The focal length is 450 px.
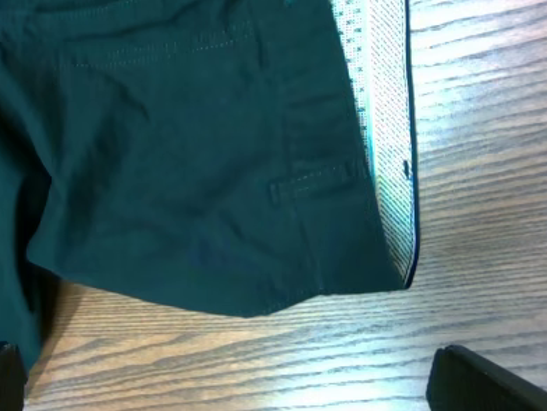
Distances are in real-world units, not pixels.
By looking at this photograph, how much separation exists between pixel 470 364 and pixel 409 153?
170 mm

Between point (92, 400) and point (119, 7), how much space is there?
11.23 inches

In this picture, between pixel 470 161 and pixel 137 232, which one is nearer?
pixel 470 161

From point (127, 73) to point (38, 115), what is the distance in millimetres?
62

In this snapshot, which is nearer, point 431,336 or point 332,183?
point 332,183

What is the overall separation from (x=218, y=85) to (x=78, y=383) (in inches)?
10.11

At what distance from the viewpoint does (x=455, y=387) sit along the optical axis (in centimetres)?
9.0

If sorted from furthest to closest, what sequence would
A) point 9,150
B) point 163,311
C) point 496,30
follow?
point 163,311
point 9,150
point 496,30

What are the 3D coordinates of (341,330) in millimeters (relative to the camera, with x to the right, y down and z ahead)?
(39, 74, 273)

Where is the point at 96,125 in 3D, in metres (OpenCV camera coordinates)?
(-0.107, -0.049, 0.264)

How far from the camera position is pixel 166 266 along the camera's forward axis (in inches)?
10.09

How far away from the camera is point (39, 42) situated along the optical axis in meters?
0.267

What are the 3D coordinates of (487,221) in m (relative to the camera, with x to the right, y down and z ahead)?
(0.108, 0.008, 0.242)

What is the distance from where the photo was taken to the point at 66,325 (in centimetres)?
33.7

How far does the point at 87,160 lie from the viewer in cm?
26.2

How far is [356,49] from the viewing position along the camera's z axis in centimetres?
24.4

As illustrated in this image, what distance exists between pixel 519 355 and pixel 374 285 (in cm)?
8.7

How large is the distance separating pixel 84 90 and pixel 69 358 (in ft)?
0.689

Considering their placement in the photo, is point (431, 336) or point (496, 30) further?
point (431, 336)

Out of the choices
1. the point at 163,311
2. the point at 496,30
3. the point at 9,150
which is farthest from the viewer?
the point at 163,311

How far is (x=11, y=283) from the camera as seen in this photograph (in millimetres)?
276

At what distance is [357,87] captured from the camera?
0.802ft

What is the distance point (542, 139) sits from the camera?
0.230 m
